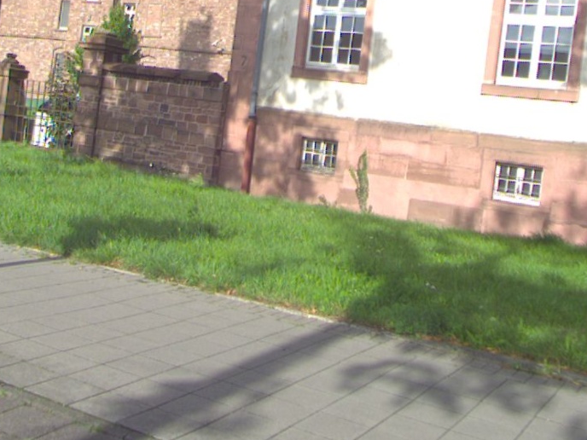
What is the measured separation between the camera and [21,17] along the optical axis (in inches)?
2440

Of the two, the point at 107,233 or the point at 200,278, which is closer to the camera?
the point at 200,278

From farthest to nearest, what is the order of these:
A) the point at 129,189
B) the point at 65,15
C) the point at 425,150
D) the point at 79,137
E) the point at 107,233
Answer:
the point at 65,15
the point at 79,137
the point at 425,150
the point at 129,189
the point at 107,233

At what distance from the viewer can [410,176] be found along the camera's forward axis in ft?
50.1

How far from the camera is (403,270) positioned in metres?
7.90

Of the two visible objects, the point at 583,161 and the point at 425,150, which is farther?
the point at 425,150

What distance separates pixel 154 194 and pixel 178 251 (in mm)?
4032

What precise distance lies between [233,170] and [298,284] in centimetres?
1014

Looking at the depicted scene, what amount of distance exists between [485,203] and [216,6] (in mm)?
41550

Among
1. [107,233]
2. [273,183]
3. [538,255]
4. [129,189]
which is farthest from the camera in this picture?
[273,183]

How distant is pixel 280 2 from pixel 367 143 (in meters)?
3.31

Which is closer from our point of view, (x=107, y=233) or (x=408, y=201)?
(x=107, y=233)

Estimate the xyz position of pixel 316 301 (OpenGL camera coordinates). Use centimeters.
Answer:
(17, -60, -664)

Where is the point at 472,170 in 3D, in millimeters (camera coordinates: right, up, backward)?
(3066, 839, -14731)

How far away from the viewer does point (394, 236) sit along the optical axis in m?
10.3

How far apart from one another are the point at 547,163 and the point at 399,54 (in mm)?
3246

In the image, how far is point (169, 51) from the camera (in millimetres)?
55105

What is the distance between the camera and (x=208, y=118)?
17.0 meters

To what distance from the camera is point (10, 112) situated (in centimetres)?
1981

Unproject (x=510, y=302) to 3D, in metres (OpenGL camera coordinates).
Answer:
(1.85, -0.66, -7.39)

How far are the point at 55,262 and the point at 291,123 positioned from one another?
31.0ft

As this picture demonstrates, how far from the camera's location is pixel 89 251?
24.7 ft

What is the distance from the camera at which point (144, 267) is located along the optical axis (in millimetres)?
7286
